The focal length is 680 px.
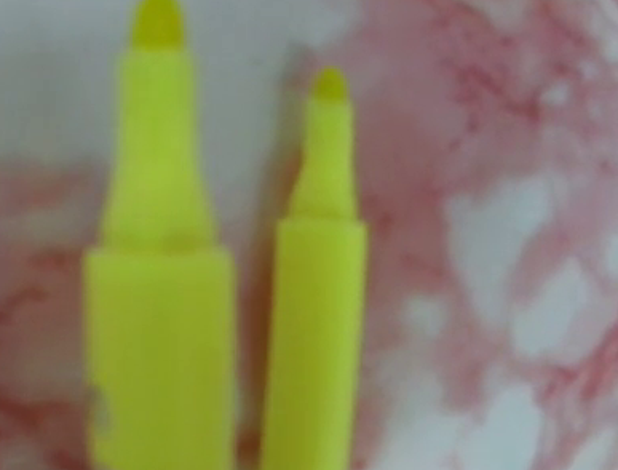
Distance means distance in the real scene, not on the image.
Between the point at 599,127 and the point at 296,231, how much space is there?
10.3 centimetres

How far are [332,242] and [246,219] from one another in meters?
0.02

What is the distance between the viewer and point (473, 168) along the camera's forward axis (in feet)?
0.45

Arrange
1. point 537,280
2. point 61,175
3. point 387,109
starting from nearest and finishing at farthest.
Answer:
point 61,175
point 387,109
point 537,280

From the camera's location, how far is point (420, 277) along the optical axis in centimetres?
13.0

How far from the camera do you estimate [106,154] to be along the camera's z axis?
0.321 feet

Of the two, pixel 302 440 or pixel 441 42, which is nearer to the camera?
pixel 302 440

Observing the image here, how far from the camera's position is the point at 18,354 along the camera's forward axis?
92 mm

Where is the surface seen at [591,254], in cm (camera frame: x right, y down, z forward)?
(7.5, 0.5, 16.1)

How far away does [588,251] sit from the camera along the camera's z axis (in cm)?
16.0

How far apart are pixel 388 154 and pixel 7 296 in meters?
0.07

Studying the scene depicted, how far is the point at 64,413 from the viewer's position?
3.77 inches

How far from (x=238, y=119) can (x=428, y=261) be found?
48 mm

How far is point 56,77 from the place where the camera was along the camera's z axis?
0.307ft

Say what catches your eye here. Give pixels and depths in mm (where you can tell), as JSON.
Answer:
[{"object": "bright yellow plastic felt-tip marker", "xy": [158, 301]}, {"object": "slimmer yellow twin", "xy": [315, 317], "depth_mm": 105}]

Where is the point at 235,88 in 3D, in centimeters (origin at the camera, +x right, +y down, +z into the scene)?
(-1.2, -2.4, 10.9)

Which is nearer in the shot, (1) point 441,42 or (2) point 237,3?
(2) point 237,3

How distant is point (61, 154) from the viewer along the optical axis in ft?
0.31
